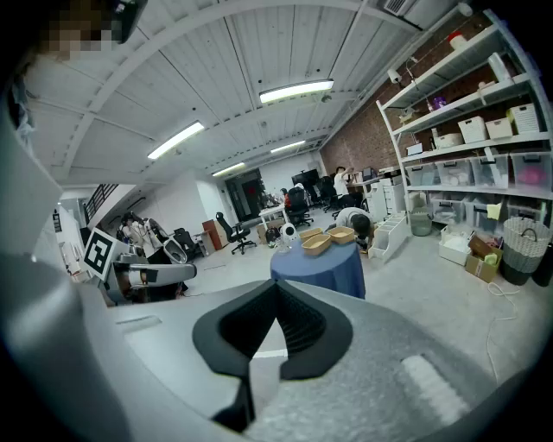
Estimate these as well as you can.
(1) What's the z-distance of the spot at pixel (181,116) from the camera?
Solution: about 5.2ft
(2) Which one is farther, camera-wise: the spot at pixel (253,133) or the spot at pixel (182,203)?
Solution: the spot at pixel (182,203)
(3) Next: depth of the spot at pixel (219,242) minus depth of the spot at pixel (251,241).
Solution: about 1.7ft
